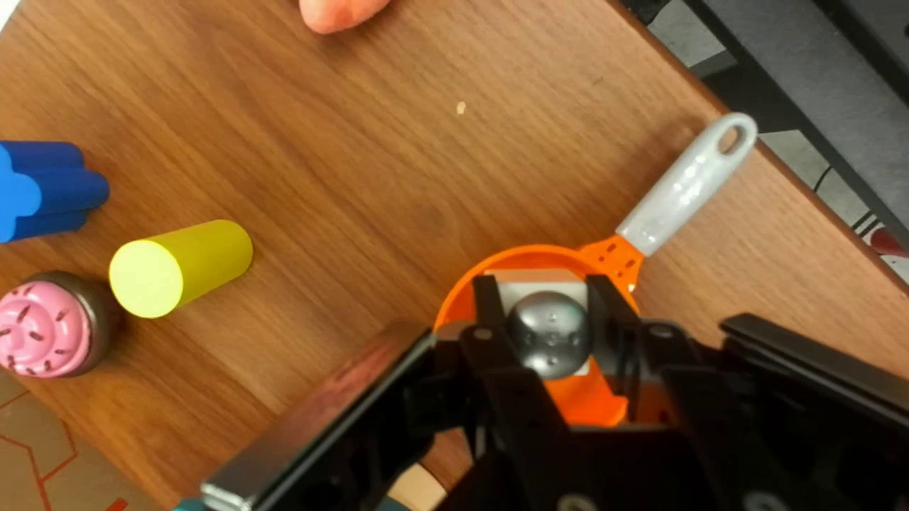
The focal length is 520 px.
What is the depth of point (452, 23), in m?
0.23
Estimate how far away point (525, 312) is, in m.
0.15
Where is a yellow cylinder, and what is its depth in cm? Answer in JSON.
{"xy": [168, 267], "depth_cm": 20.1}
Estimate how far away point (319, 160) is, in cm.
24.5
